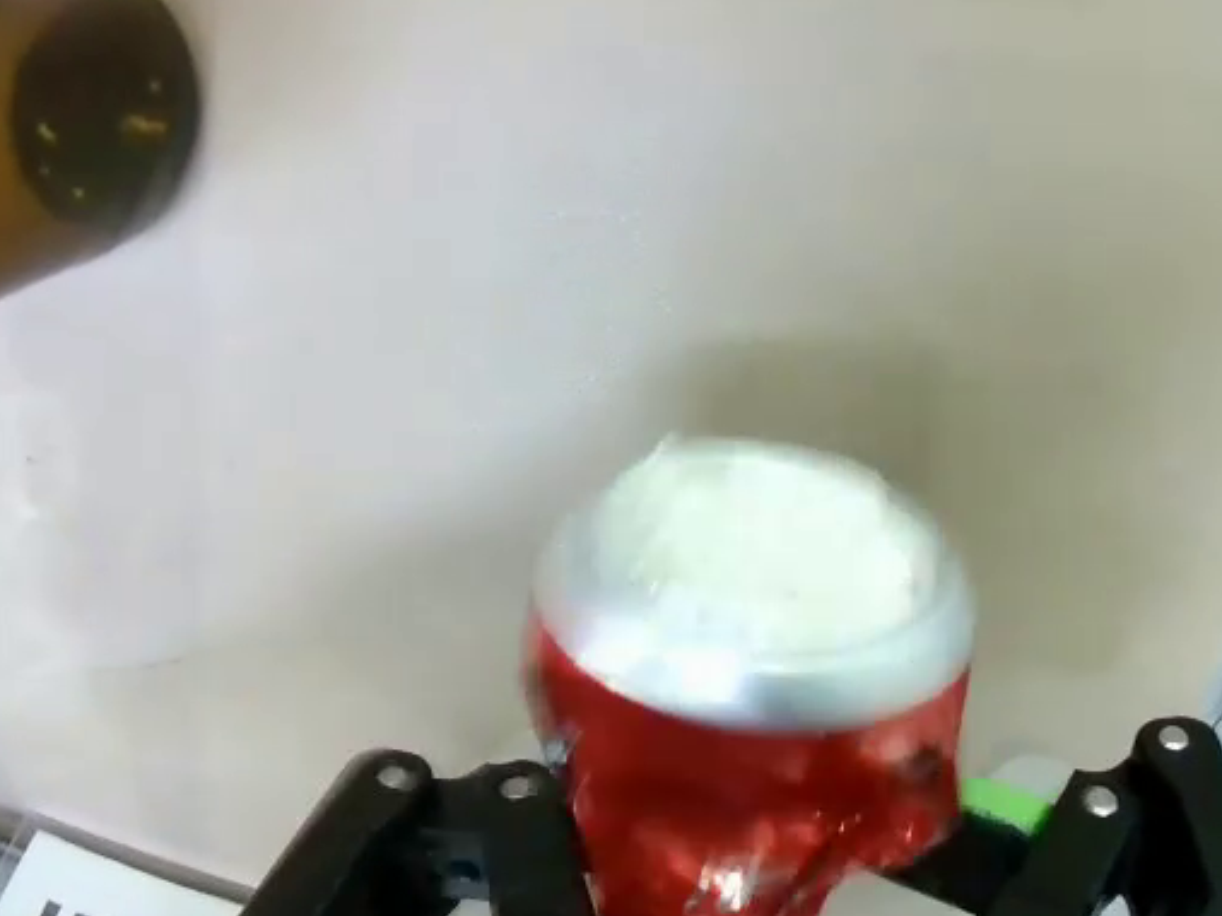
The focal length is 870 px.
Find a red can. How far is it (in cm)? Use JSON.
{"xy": [750, 647], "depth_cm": 10.5}
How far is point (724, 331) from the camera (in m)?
0.140
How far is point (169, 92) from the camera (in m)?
0.118
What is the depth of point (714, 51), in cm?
12.1
